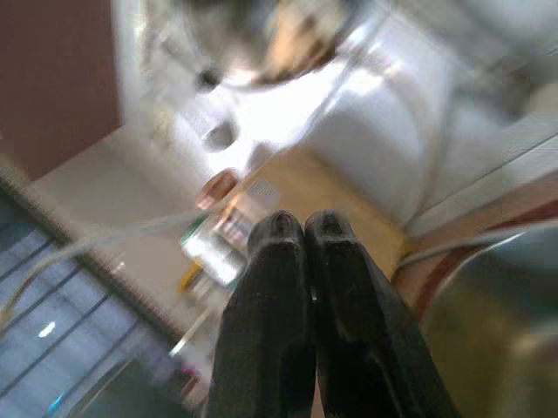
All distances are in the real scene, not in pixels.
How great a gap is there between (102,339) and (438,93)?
3.746ft

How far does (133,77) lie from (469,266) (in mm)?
793

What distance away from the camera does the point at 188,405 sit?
577 mm

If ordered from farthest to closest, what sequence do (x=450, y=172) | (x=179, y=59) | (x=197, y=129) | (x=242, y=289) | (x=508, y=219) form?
(x=197, y=129) > (x=179, y=59) > (x=450, y=172) > (x=508, y=219) > (x=242, y=289)

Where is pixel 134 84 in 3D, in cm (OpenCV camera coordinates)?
(-34.6, -29.2, 84.5)

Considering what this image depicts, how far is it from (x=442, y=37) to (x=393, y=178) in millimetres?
237

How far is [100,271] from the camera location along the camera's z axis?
1.06 meters

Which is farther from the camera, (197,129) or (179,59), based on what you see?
(197,129)

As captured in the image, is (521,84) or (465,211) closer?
(521,84)

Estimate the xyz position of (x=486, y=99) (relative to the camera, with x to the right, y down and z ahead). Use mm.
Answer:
(206, -106, 347)

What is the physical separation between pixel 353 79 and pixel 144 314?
899mm

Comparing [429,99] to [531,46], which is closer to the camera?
[531,46]

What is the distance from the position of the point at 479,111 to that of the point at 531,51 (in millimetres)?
80

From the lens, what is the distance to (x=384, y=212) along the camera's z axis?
617 mm

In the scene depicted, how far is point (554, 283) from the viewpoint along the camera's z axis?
403 mm

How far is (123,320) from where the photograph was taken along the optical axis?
1.12 meters

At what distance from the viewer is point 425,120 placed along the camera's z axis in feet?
1.54

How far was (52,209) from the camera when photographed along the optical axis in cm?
106.7

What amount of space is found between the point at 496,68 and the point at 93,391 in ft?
2.22

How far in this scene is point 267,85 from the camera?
0.46 m

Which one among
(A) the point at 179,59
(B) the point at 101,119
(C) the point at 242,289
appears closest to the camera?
(C) the point at 242,289

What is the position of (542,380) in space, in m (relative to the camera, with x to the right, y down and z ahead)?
(0.313, 0.207, 0.418)

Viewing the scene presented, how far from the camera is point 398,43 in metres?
0.43
